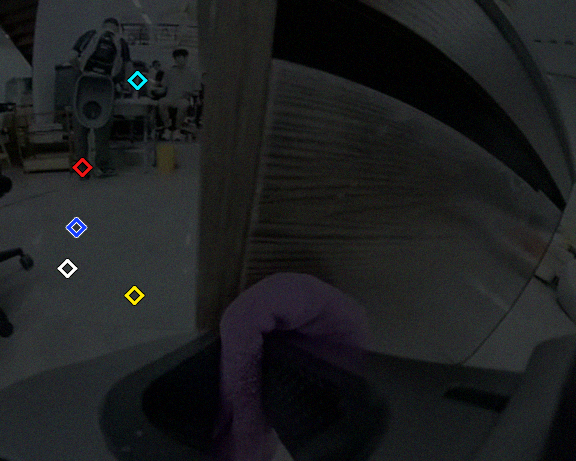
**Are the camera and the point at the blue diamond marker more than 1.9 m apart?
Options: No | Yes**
No

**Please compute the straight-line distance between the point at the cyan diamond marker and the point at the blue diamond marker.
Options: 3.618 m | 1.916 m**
1.916 m

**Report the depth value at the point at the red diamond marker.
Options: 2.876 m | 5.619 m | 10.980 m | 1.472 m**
1.472 m

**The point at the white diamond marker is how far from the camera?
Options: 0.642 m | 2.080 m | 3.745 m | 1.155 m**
0.642 m

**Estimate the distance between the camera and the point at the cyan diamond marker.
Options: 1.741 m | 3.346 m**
1.741 m

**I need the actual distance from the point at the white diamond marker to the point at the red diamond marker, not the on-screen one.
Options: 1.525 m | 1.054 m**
1.525 m

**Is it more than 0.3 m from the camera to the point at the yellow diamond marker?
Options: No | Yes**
Yes

